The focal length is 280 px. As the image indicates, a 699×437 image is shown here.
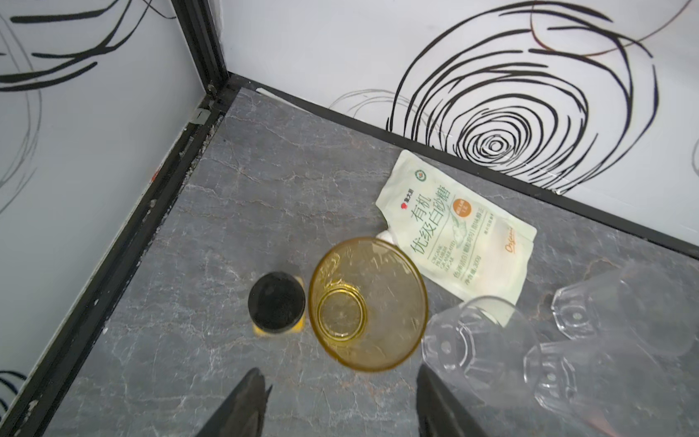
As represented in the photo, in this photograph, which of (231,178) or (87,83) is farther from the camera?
(231,178)

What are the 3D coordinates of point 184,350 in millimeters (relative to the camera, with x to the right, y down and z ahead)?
(-168, 126, 277)

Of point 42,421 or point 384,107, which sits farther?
point 384,107

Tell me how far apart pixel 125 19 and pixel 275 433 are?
1.352 ft

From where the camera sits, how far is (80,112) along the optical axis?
0.259 metres

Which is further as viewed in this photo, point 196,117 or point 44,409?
point 196,117

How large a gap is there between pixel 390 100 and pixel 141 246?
367 mm

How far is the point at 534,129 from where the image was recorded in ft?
1.274

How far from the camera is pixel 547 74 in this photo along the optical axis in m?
0.329

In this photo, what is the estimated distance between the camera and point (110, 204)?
0.323 meters

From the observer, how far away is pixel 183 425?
25.7 centimetres

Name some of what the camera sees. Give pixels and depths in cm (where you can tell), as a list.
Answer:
- yellow black-capped bottle (277,302): 20.8 cm
- white pouch (454,234): 36.2 cm
- upright amber glass (366,304)

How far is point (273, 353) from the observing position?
29.1 cm

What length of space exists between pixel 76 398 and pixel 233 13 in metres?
0.436

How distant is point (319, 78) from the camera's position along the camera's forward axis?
407mm

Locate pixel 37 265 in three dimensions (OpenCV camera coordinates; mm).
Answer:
(-301, 42, 260)

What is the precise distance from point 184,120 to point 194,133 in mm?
22

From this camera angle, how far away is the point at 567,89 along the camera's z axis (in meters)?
0.336
